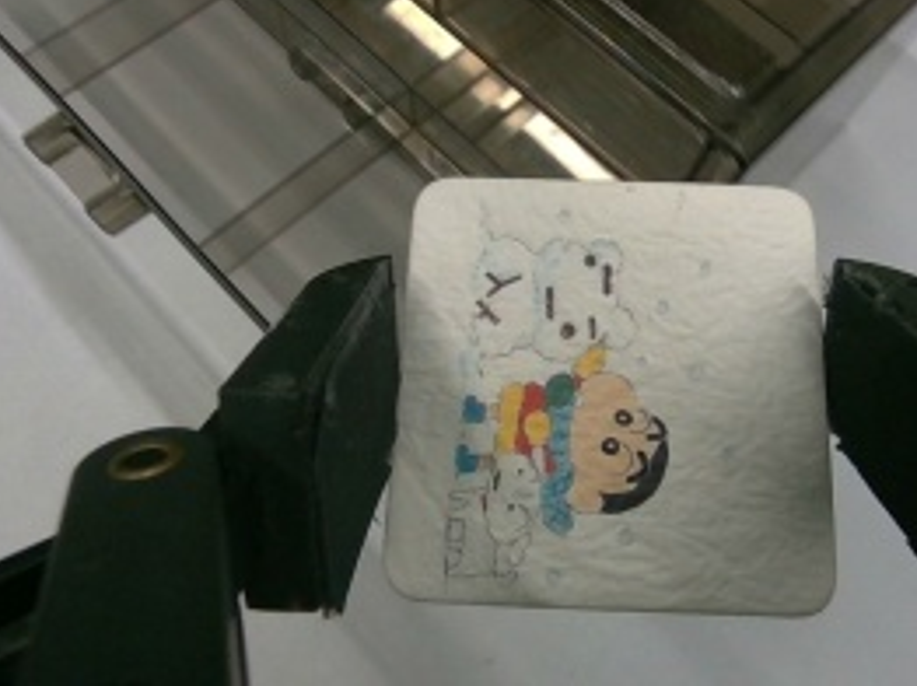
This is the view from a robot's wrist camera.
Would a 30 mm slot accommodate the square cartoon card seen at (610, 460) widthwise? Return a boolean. false
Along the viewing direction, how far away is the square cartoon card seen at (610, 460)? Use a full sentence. The estimated depth of the square cartoon card seen at (610, 460) from the camera is 8.5 cm.
